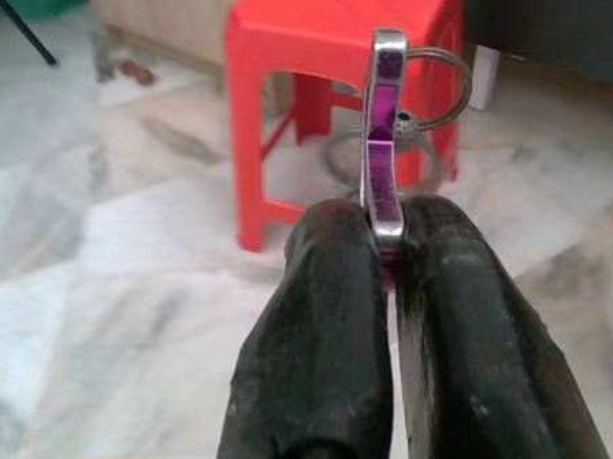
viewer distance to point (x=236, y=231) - 1058 millimeters
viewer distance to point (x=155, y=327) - 944 millimeters
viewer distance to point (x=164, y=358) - 907 millimeters
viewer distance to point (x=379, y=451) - 61 millimeters
